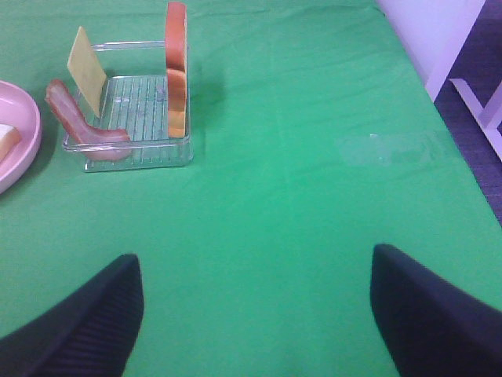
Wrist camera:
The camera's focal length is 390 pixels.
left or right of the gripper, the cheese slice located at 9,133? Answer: left
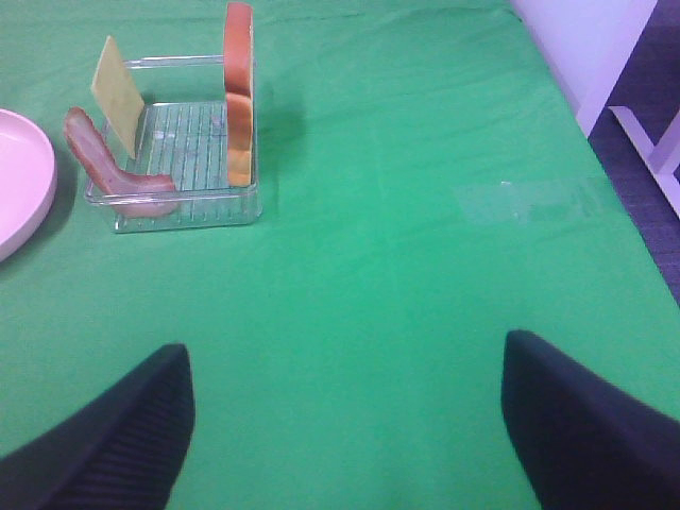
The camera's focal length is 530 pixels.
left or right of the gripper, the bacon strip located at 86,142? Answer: left
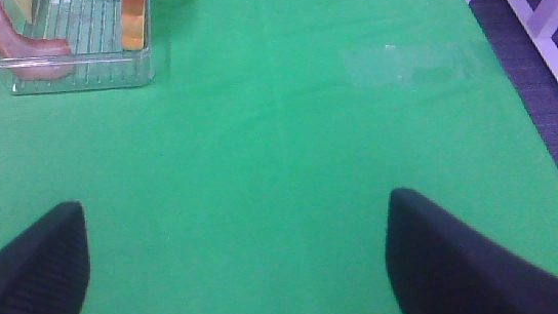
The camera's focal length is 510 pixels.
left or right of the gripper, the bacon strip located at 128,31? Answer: left
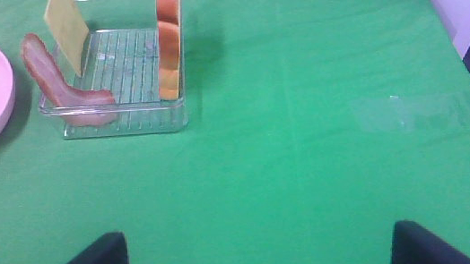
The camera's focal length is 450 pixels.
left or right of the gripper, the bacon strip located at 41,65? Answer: left
